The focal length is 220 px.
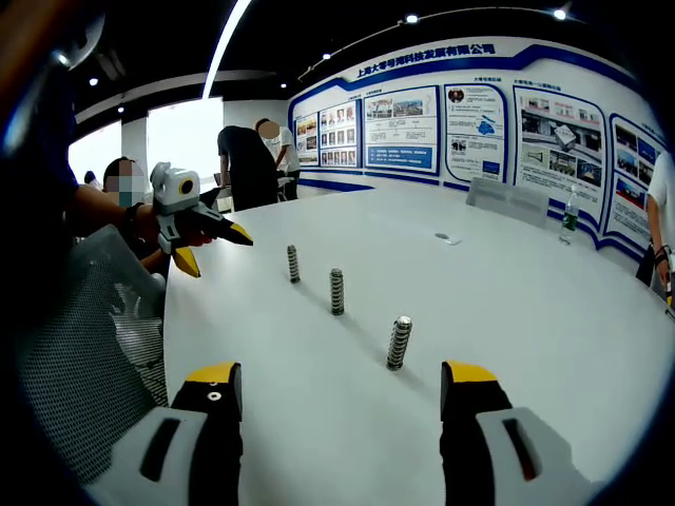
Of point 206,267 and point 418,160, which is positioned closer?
point 206,267

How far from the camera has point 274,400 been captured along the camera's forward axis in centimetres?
15.9

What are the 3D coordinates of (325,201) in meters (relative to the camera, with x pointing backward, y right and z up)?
(-0.905, -0.067, 0.245)

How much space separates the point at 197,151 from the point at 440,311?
467.2 centimetres

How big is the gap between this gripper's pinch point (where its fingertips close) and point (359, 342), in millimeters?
104

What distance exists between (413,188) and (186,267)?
2.538 m

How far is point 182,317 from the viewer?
24.7 cm

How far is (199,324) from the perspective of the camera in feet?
0.787

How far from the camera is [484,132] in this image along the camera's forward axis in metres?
1.475

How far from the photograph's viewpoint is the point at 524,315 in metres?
0.232

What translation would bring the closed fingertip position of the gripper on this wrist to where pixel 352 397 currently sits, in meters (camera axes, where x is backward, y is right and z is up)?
(-0.038, 0.006, -0.055)

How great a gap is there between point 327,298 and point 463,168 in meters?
2.168

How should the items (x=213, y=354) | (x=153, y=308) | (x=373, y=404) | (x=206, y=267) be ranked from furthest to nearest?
(x=206, y=267) → (x=153, y=308) → (x=213, y=354) → (x=373, y=404)

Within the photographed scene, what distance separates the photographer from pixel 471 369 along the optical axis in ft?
0.303

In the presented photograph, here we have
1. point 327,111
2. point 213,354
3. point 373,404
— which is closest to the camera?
point 373,404

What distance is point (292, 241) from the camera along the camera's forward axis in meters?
0.495

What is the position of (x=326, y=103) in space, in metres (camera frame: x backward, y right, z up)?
(-3.043, -0.251, 2.613)

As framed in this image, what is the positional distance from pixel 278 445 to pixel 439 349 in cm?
18.0

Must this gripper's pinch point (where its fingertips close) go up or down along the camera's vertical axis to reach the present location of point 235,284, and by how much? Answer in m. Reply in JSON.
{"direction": "up", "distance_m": 0.024}

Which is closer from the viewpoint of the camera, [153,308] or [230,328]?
[230,328]

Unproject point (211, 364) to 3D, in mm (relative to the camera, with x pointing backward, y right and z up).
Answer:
(-187, -136, -109)

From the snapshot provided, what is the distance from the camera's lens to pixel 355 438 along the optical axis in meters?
0.129

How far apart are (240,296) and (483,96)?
2353 mm

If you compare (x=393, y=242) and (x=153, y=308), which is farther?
(x=393, y=242)

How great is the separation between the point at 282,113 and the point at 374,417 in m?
5.266

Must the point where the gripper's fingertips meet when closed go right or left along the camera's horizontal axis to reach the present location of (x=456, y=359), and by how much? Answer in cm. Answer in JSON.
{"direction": "right", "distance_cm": 11.4}

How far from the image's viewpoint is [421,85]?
68.80 inches
